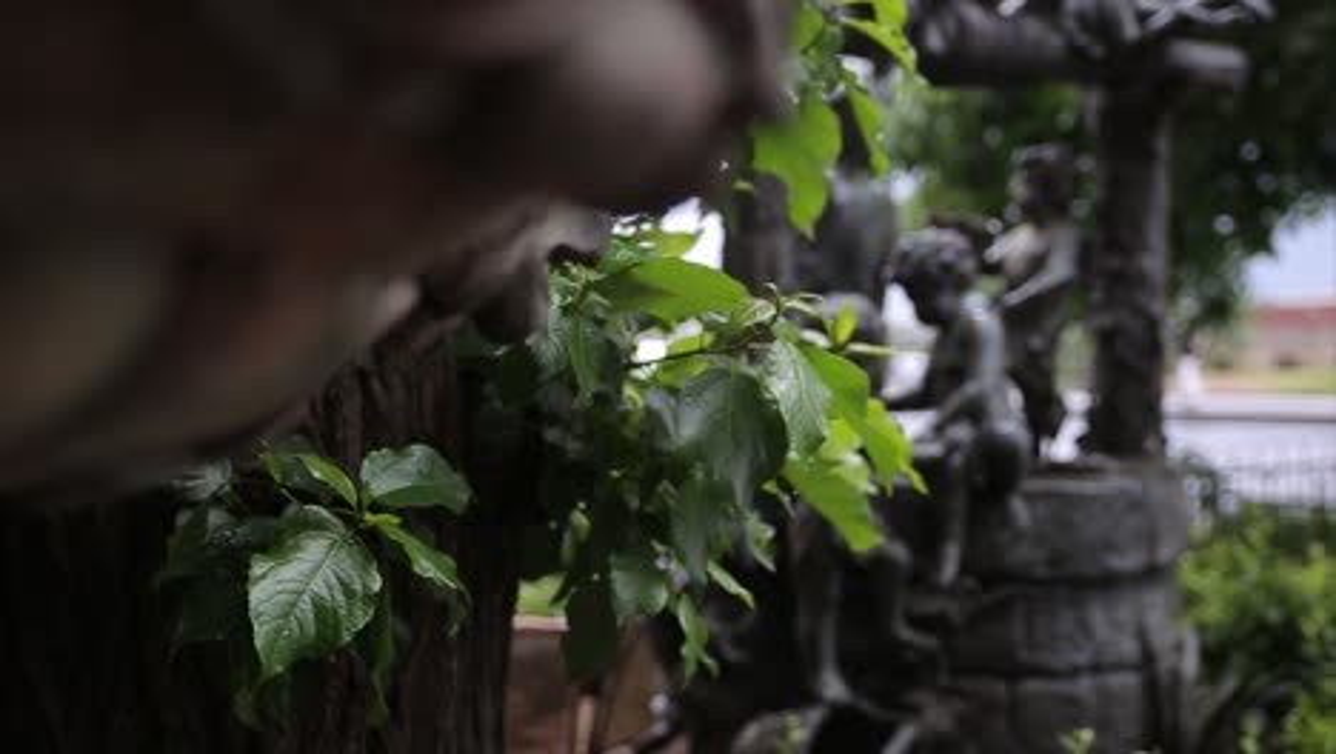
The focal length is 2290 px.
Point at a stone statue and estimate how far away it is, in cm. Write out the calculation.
Position in the image: (960, 392)
Endpoints: (943, 232), (957, 575)
Apparent size = √((957 - 943)² + (575 - 232)²) = 343 px
Real size ≈ 71.5 cm
Distance = focal length · real size / apparent size = 2290 · 71.5 / 343 = 477.4 cm
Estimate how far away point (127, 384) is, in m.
2.023
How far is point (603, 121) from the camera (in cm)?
200.9
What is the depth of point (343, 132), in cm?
199.7
